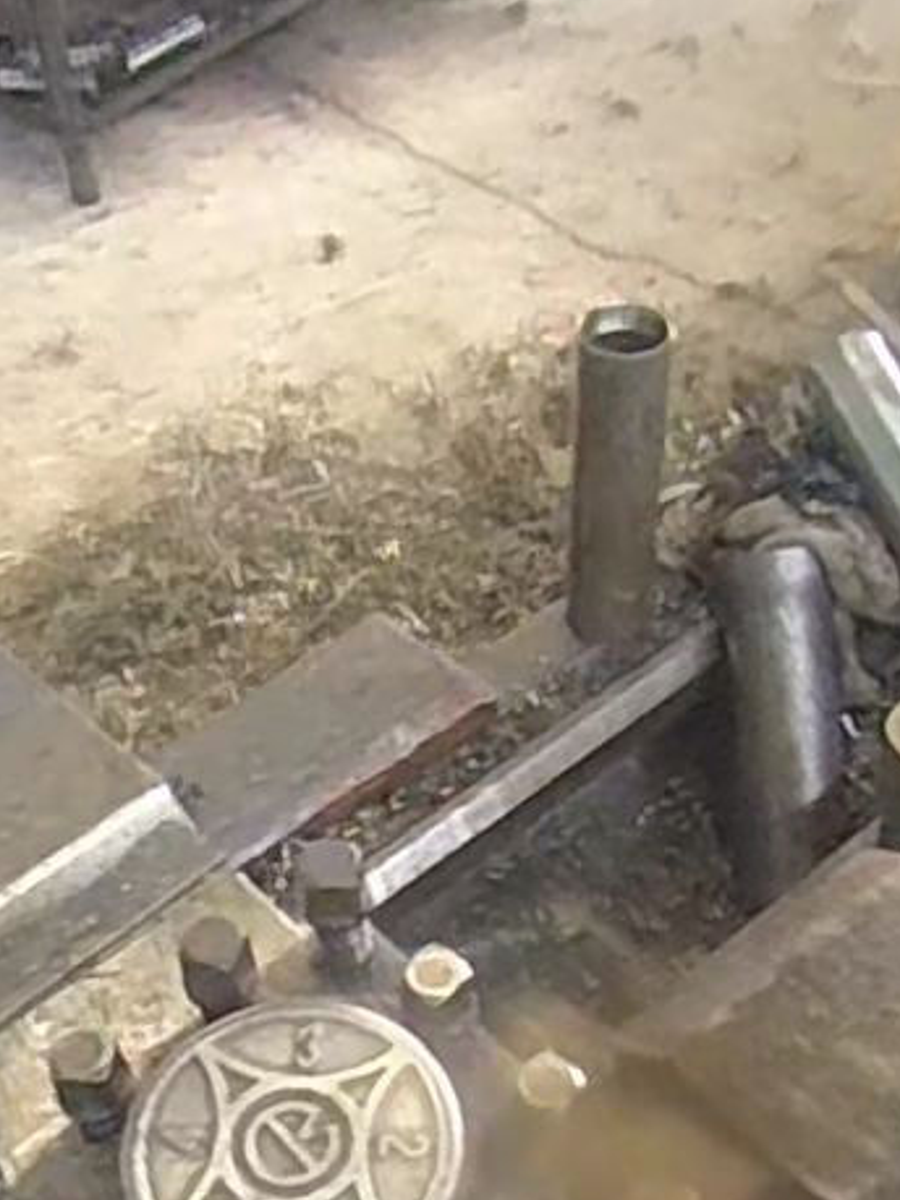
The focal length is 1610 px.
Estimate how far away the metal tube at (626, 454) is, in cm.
80.5
